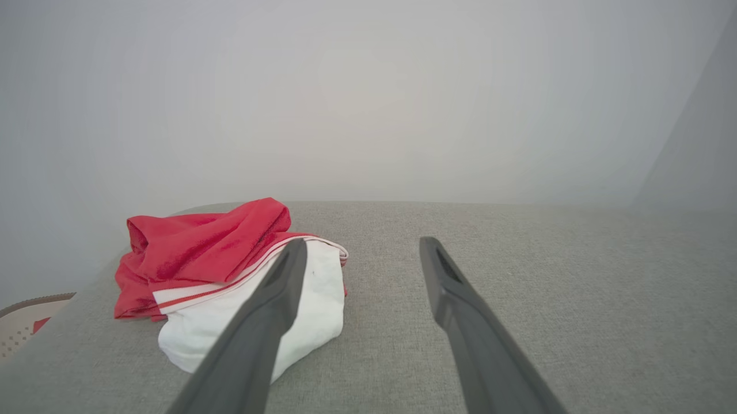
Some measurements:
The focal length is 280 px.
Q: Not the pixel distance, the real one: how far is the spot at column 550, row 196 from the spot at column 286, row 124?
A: 61.6 cm
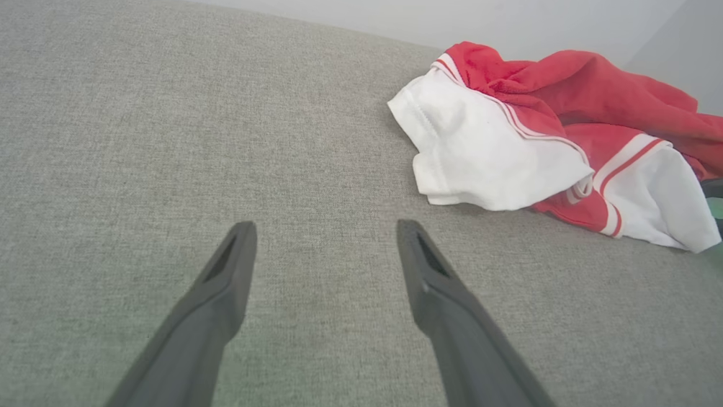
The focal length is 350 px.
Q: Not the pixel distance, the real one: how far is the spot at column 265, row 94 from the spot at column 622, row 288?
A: 27.5 cm
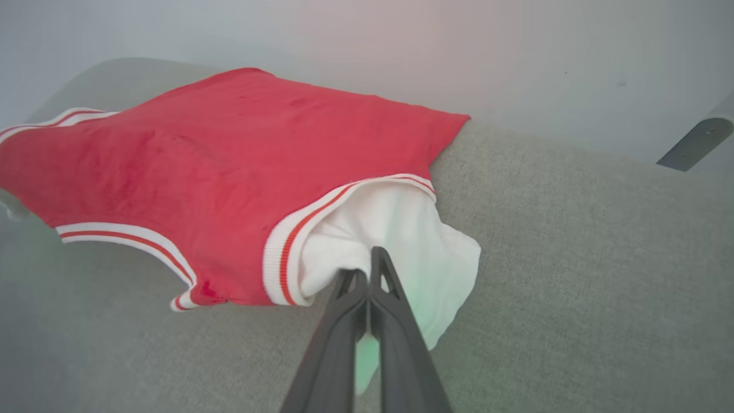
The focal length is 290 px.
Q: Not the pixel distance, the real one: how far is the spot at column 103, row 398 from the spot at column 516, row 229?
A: 32.1 cm
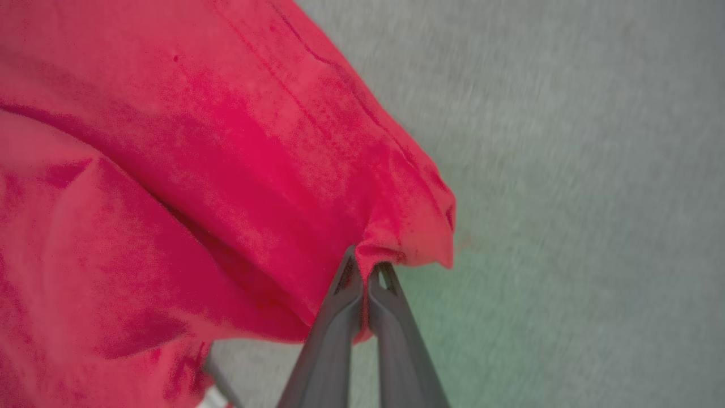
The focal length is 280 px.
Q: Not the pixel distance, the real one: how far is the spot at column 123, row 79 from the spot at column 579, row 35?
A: 20.5 cm
